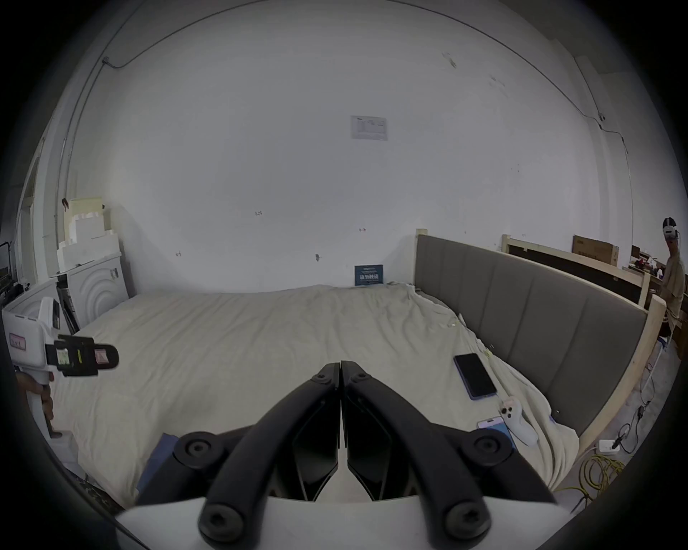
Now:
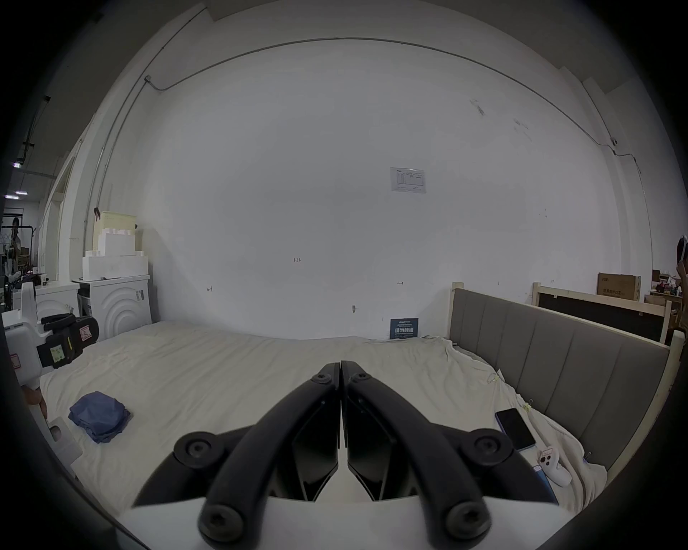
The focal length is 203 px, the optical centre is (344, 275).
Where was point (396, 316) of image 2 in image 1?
[360, 263]
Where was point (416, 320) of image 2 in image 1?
[381, 267]
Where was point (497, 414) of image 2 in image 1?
[455, 357]
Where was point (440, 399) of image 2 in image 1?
[398, 340]
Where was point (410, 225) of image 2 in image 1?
[371, 173]
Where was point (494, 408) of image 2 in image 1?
[453, 352]
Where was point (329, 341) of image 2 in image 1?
[295, 291]
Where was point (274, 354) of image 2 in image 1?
[241, 308]
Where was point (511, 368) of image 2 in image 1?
[471, 312]
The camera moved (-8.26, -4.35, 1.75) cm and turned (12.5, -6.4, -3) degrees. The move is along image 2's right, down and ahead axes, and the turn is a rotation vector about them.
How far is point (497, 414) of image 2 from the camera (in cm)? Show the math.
Match in image 1: (455, 357)
Lens distortion: too large to triangulate
Estimated depth: about 38.7 cm
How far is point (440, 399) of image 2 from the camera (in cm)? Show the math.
Match in image 1: (398, 340)
Lens distortion: too large to triangulate
Estimated depth: about 52.8 cm
